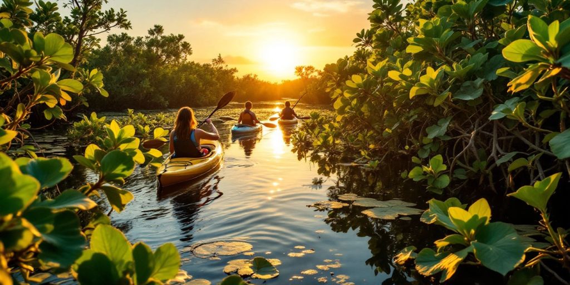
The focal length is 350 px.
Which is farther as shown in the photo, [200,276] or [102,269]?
[200,276]

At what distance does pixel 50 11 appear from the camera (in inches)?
159

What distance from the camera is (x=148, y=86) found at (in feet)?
111

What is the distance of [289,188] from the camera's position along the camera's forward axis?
21.9ft

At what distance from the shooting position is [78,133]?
31.6 ft

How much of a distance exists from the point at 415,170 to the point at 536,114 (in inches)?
69.1

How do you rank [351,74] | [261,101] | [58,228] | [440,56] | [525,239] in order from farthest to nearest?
[261,101] → [351,74] → [440,56] → [525,239] → [58,228]

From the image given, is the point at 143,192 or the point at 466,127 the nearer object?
the point at 466,127

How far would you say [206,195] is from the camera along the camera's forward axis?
20.7 ft

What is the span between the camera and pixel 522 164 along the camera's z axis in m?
2.80

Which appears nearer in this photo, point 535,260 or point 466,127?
point 535,260

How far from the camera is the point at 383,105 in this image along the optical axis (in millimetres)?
6645

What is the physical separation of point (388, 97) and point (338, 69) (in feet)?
5.35

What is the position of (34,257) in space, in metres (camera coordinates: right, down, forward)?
(-0.74, 0.34, 1.04)

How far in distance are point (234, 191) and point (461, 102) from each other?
4082 mm

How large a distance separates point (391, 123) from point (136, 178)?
531cm

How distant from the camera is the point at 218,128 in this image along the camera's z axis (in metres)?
18.9

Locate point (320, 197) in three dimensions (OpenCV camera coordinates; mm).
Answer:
(600, 916, 5910)

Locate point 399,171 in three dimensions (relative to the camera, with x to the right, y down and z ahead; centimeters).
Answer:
(243, 62, 752)

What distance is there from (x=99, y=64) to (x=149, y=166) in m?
34.5

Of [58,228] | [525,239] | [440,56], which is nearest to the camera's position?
[58,228]

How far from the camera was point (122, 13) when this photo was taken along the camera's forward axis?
647 centimetres

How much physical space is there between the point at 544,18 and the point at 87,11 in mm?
6013
